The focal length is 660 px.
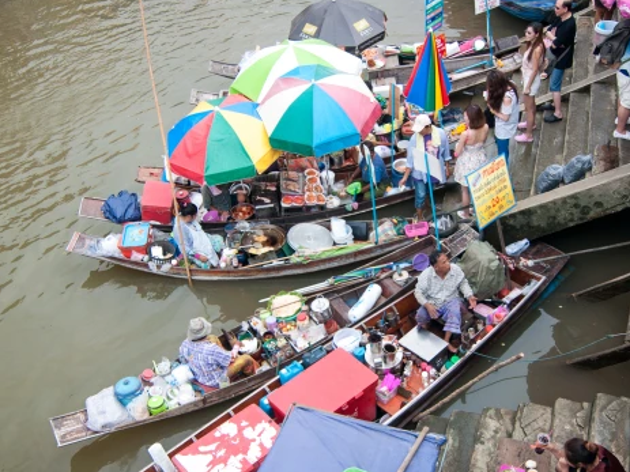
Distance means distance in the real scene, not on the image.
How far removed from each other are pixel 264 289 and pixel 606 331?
504 cm

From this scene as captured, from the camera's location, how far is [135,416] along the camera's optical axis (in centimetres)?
852

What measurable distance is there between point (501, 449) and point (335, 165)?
6.54 metres

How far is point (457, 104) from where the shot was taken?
43.2ft

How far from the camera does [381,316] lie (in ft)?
29.2

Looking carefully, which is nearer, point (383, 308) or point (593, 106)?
point (383, 308)

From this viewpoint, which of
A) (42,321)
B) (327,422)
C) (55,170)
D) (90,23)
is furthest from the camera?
(90,23)

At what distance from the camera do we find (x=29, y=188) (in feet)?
42.8

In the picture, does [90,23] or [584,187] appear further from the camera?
[90,23]

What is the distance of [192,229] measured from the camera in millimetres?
10381

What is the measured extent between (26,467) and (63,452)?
0.48 m

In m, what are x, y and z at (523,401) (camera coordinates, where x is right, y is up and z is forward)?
(2.65, -2.11, 8.20)

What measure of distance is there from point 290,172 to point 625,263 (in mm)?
5458

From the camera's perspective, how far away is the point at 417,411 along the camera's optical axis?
8.06 meters

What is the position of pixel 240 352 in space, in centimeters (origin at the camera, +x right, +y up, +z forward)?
(-101, -159, 890)

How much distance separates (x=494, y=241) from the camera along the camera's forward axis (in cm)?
987

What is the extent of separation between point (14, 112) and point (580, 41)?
11924 millimetres

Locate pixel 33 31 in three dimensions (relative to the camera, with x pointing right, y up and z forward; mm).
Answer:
(-7223, 5219, 17553)

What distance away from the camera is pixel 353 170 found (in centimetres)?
1146

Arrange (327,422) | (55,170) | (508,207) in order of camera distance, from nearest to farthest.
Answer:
1. (327,422)
2. (508,207)
3. (55,170)

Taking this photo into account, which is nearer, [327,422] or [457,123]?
[327,422]

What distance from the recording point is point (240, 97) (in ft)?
35.1

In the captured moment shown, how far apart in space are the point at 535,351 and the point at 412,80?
406cm
